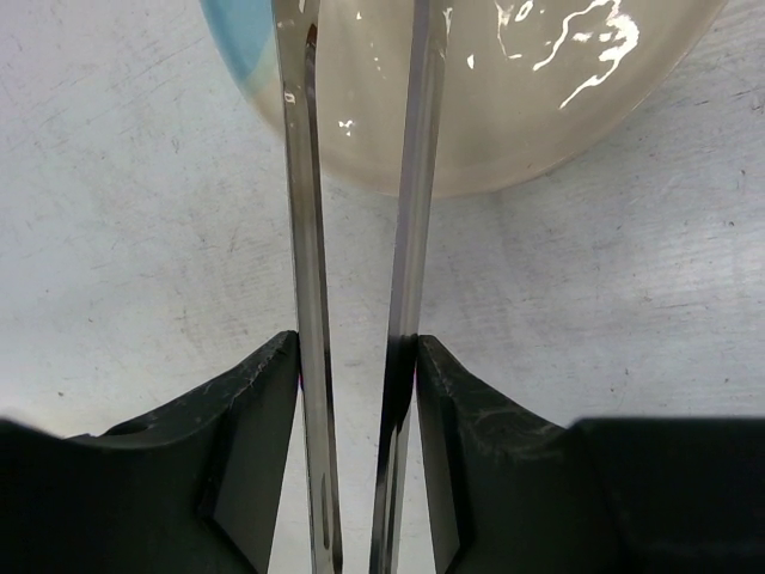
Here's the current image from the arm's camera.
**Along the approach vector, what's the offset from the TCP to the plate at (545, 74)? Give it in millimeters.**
84 millimeters forward.

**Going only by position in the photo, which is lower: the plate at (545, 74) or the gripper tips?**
The gripper tips are lower in the photo.

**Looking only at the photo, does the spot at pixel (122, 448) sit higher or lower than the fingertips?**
In the photo, the spot at pixel (122, 448) appears lower than the fingertips.

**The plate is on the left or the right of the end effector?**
From what I can see, right.

